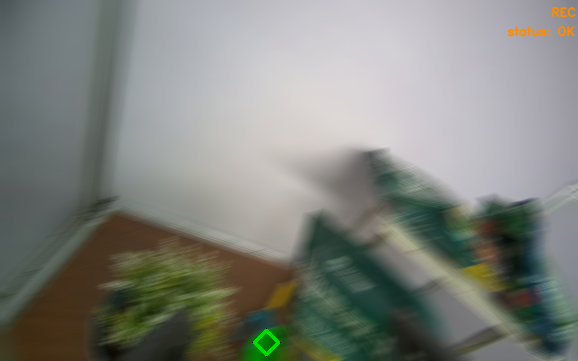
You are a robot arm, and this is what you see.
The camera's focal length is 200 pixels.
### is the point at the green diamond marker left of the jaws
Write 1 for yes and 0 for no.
1

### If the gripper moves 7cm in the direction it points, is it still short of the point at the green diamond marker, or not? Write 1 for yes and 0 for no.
1

